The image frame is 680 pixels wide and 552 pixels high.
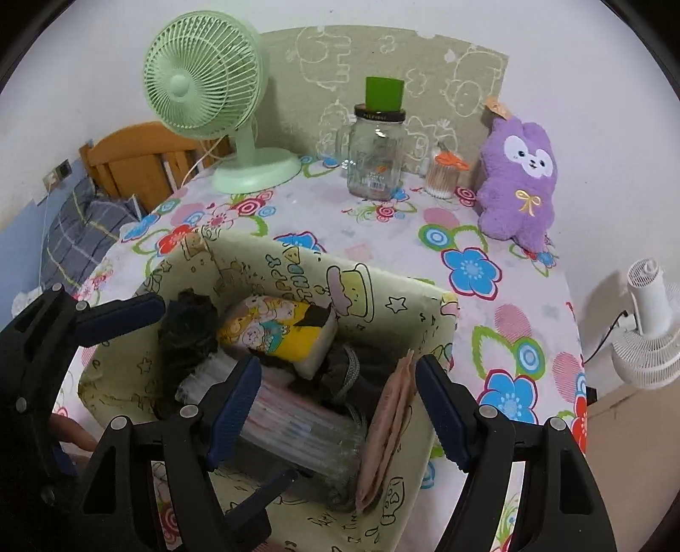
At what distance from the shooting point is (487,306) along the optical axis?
0.258 m

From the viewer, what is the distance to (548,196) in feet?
0.917

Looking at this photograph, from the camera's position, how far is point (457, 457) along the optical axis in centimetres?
6.5

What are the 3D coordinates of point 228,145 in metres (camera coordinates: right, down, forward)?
(-0.266, -0.354, 0.528)

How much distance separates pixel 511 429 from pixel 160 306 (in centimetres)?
16.2

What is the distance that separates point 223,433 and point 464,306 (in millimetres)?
258

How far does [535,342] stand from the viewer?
0.228 meters

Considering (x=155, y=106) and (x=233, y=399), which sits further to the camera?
(x=155, y=106)

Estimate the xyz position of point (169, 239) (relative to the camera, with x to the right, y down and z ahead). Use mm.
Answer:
(-251, -77, 328)

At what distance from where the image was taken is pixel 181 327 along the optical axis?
15.2 centimetres

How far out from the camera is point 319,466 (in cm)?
11.9

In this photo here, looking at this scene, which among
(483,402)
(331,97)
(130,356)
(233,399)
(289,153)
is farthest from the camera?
(289,153)

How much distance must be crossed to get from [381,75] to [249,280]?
0.414 meters

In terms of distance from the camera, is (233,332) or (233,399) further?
(233,332)

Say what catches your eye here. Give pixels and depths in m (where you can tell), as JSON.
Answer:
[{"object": "green lid", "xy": [384, 95], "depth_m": 0.264}, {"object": "purple plush", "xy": [519, 183], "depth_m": 0.284}, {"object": "green desk fan", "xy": [204, 72]}, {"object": "yellow cartoon-print soft pack", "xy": [276, 331], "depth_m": 0.160}, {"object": "white fan", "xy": [650, 327]}, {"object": "wooden chair", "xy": [140, 161], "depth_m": 0.603}]

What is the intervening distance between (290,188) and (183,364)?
33.7 cm

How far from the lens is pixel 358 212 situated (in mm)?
361

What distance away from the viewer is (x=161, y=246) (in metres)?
0.319
